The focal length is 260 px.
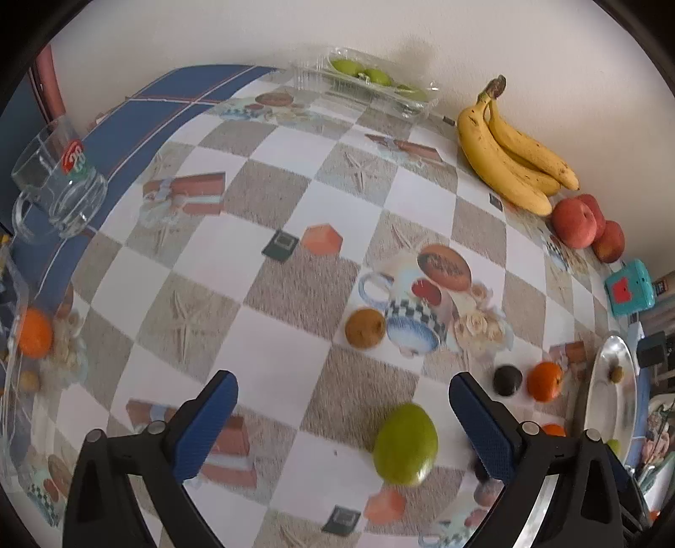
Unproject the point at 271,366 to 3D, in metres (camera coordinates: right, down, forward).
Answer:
(-0.045, 0.044, 0.158)

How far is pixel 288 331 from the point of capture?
0.168 m

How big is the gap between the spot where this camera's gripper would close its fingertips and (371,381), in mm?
46

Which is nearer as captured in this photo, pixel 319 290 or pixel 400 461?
pixel 400 461

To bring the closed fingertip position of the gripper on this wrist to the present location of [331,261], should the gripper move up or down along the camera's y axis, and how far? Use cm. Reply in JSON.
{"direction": "up", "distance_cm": 6.1}

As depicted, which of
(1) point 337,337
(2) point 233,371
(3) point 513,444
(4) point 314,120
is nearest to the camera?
(3) point 513,444

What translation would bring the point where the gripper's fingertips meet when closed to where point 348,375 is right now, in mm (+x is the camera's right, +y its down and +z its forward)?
(4, 17, 34)

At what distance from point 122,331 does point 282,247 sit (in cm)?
14.3

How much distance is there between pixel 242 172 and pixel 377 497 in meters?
0.281

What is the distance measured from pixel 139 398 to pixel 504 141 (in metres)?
0.461

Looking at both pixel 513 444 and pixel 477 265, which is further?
pixel 477 265

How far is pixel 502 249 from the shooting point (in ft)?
0.738

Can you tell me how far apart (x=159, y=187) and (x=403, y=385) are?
0.272 metres

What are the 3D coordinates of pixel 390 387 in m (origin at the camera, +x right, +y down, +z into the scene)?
(0.033, 0.061, 0.166)

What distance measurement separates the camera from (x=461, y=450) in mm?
156

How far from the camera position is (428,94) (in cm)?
23.4

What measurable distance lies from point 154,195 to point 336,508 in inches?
11.65

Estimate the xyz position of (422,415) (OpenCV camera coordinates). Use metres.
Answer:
(0.048, 0.071, 0.138)

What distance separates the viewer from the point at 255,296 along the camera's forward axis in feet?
0.562

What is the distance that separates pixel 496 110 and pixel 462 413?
34.8 centimetres

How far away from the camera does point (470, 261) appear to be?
21.3 centimetres

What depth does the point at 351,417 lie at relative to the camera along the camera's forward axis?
0.155 m

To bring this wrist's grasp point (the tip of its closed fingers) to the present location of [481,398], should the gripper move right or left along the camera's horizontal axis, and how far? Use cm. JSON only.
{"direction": "right", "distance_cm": 5.3}

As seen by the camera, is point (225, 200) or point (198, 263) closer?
point (198, 263)

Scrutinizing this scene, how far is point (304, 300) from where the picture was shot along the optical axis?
177mm

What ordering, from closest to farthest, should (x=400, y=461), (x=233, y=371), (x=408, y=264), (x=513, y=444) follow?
(x=513, y=444) < (x=400, y=461) < (x=233, y=371) < (x=408, y=264)

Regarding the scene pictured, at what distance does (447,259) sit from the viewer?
0.683 feet
